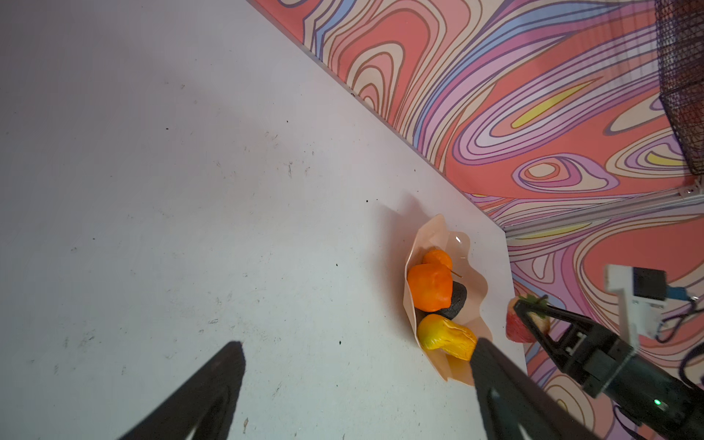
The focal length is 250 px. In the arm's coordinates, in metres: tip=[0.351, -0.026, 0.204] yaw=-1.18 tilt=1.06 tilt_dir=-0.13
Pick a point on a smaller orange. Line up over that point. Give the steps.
Smaller orange: at (436, 255)
Going straight down, the gripper lands at: (210, 340)
Error right in the image ≈ 0.334 m
Error up in the image ≈ 0.120 m
Image right, in the arm's axes = (cos(yaw), sin(yaw)) = (cos(-1.18), sin(-1.18)) = (0.381, -0.925)
Image up, in the arm's axes = (-sin(yaw), cos(yaw)) = (0.925, 0.381)
Move = error right × image right + error up × image up = 0.334 × (0.381, -0.925) + 0.120 × (0.925, 0.381) = (0.238, -0.263) m
Target = tip + move = (0.351, -0.026) + (0.238, -0.263) = (0.589, -0.289) m
Distance to move = √(0.238² + (-0.263)²) = 0.355 m
Lined up already (within 0.02 m)? 0.355 ≥ 0.02, so no
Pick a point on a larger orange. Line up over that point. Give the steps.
Larger orange: at (429, 278)
Going straight down, the gripper lands at: (210, 340)
Error right in the image ≈ 0.277 m
Error up in the image ≈ 0.073 m
Image right, in the arm's axes = (cos(yaw), sin(yaw)) = (cos(-1.18), sin(-1.18)) = (0.381, -0.925)
Image up, in the arm's axes = (-sin(yaw), cos(yaw)) = (0.925, 0.381)
Move = error right × image right + error up × image up = 0.277 × (0.381, -0.925) + 0.073 × (0.925, 0.381) = (0.173, -0.228) m
Target = tip + move = (0.351, -0.026) + (0.173, -0.228) = (0.524, -0.254) m
Distance to move = √(0.173² + (-0.228)²) = 0.286 m
Lined up already (within 0.02 m)? 0.286 ≥ 0.02, so no
